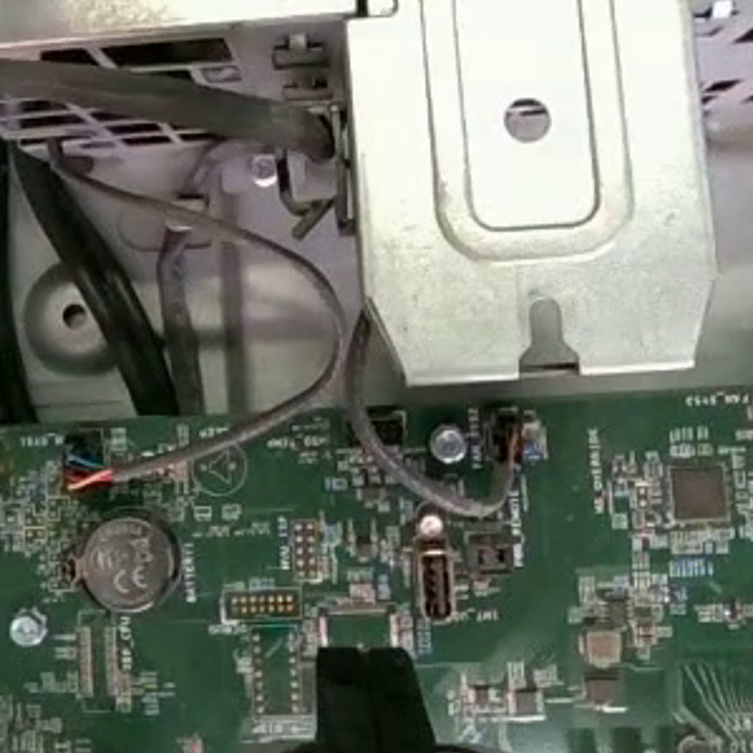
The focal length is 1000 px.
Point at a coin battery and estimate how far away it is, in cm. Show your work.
Location: (127, 557)
Edges: (92, 598), (167, 523)
Apparent size = √((167 - 92)² + (598 - 523)²) = 106 px
Physical size ≈ 2.3 cm
Distance from the camera = focal length · physical size / apparent size = 1000 · 2.3 / 106 = 21.7 cm
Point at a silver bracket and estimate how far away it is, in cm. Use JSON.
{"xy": [525, 114], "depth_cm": 13.9}
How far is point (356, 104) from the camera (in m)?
0.140
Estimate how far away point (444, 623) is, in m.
0.212
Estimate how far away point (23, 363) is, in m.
0.238
